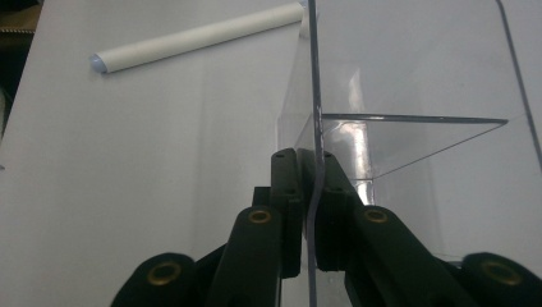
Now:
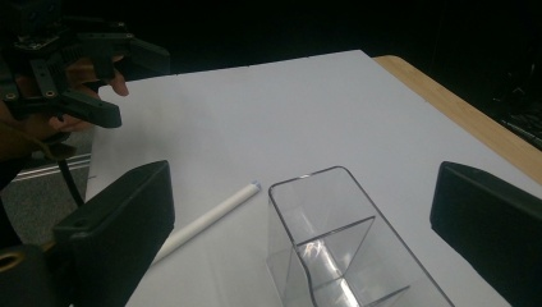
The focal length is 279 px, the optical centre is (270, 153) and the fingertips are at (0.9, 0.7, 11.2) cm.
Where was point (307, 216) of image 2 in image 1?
[359, 83]
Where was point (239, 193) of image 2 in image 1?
[277, 11]
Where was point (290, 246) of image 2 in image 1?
[311, 111]
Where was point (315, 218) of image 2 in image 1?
[369, 89]
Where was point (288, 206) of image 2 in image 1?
[335, 56]
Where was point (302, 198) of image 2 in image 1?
[363, 54]
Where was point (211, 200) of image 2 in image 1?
[233, 9]
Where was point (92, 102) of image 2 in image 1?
out of view
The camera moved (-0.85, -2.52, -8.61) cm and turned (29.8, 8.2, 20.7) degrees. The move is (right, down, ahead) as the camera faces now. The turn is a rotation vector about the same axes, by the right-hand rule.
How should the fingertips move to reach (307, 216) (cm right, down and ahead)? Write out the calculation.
Match in image 1: (359, 83)
Lens distortion: small, but the shift is too small to rely on once the turn is undone
Estimated depth ≈ 22.4 cm
Right of the camera = (x - centre x) × depth / focal length = (307 - 270) × 22.4 / 279 = 3.0 cm
Down from the camera = (y - centre y) × depth / focal length = (216 - 153) × 22.4 / 279 = 5.1 cm
From the fingertips = (right, down, depth) - fingertips = (3.0, 5.1, 22.4) - (0.9, 0.7, 11.2) = (2.1, 4.4, 11.2) cm
Is that point where the fingertips would close? no
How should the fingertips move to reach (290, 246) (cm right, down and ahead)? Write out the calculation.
Match in image 1: (311, 111)
Lens distortion: small
With the camera's turn undone = (311, 111) rotated by (-29.8, -8.2, -20.7) degrees = (281, 253)
Parallax in x = 281 - 290 = -9 px, too small to triangulate
Estimated depth ≈ 16.5 cm
Right of the camera = (x - centre x) × depth / focal length = (290 - 270) × 16.5 / 279 = 1.2 cm
Down from the camera = (y - centre y) × depth / focal length = (246 - 153) × 16.5 / 279 = 5.5 cm
From the fingertips = (right, down, depth) - fingertips = (1.2, 5.5, 16.5) - (0.9, 0.7, 11.2) = (0.3, 4.8, 5.3) cm
Is that point where the fingertips would close? no
